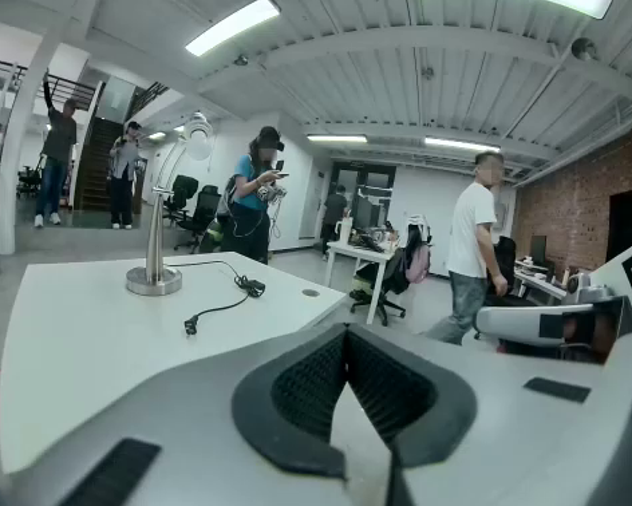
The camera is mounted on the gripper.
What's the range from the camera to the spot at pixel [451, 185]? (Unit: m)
I'd estimate 3.872 m.
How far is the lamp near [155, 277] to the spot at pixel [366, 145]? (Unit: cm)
457.8 cm or so.
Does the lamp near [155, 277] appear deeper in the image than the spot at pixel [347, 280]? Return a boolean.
false
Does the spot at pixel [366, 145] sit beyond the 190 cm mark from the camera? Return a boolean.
true
